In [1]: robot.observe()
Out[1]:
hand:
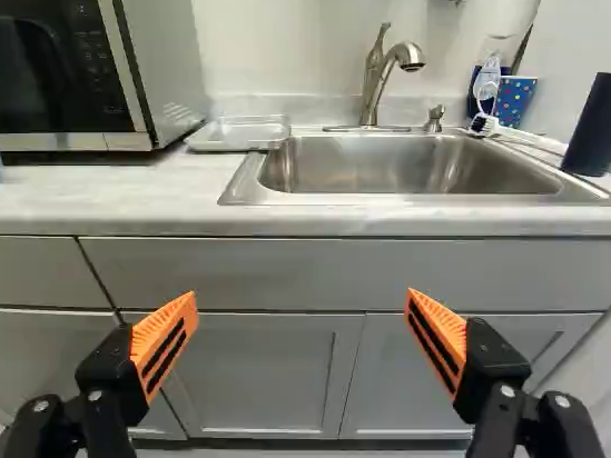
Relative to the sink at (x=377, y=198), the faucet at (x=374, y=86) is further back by 30.1 cm.
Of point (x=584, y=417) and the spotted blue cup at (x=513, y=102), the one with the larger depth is the spotted blue cup at (x=513, y=102).
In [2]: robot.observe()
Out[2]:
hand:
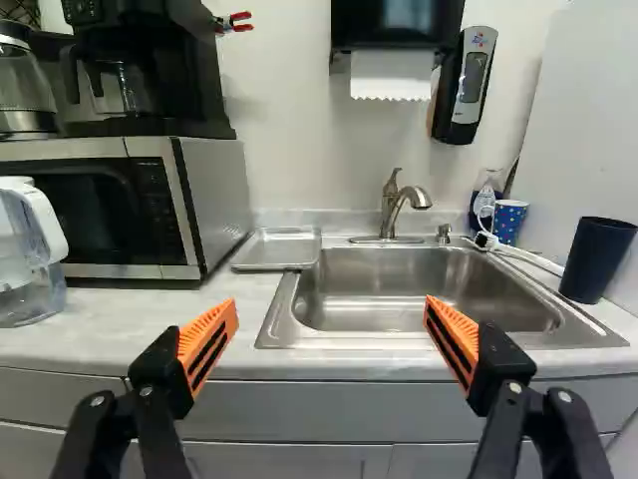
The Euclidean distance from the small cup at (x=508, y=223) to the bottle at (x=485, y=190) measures 13.8 cm.
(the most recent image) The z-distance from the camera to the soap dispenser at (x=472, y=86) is 67.1 cm.
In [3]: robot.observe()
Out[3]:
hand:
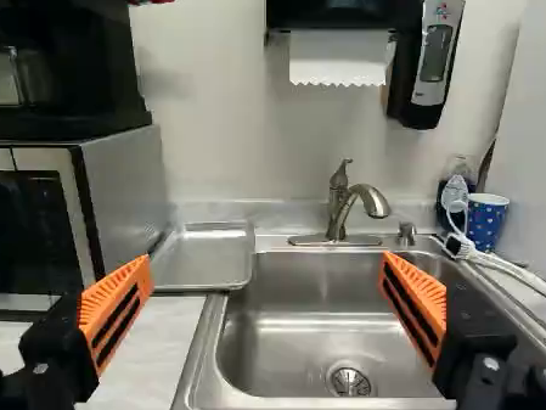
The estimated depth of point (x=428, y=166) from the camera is 87.5 cm.
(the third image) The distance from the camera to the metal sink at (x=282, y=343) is 74.7 cm.
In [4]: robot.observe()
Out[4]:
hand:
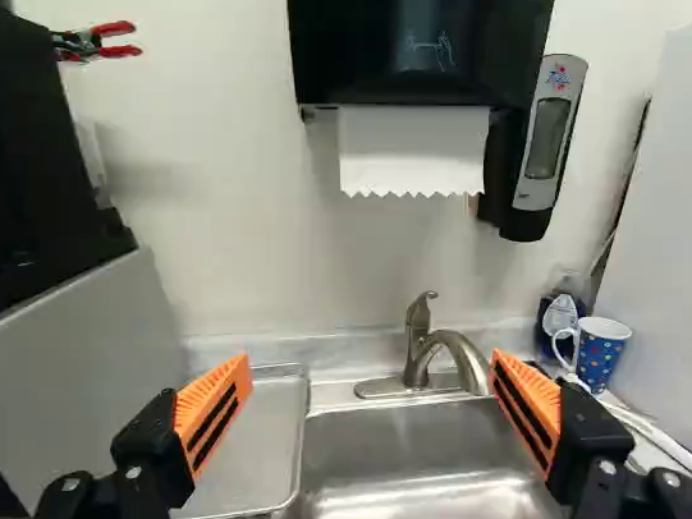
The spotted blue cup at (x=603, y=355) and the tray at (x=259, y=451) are 67.4 cm apart.
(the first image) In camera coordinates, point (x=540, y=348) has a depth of 50.7 cm.
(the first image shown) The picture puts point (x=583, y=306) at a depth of 45.8 cm.
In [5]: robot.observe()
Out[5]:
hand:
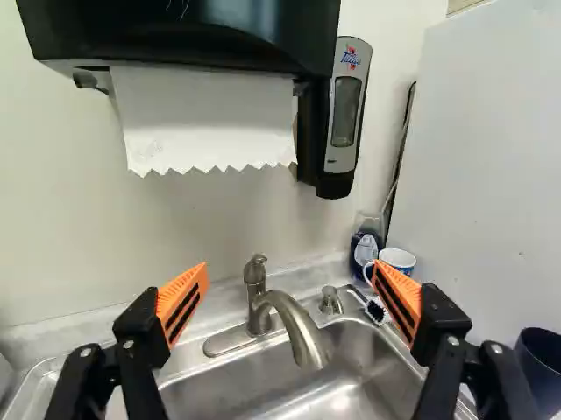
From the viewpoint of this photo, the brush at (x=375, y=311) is 52.8 cm away.
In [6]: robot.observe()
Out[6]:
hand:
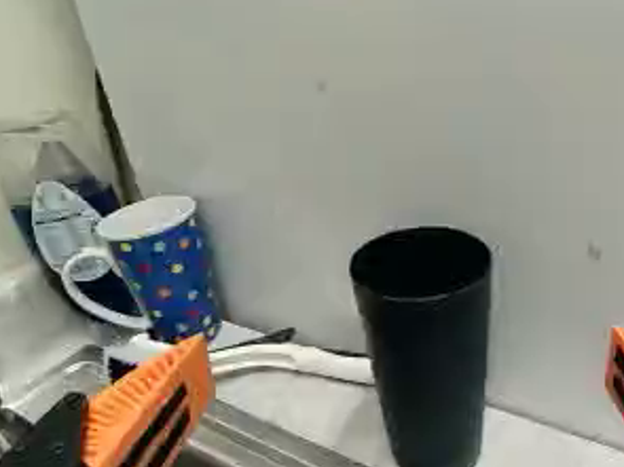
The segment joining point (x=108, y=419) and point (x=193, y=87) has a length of 37.5 cm.
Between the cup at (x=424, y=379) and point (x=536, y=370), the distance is 11.5 cm.
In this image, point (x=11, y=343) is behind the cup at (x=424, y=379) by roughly 26.0 cm.
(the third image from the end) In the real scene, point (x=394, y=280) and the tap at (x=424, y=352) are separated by 18.4 cm, point to point.
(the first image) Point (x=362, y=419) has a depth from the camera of 63.3 cm.
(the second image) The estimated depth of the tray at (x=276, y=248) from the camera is 80.5 cm.
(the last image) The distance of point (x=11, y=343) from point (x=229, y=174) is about 28.9 cm.
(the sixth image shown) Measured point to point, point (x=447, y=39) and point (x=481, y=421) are 26.1 cm apart.
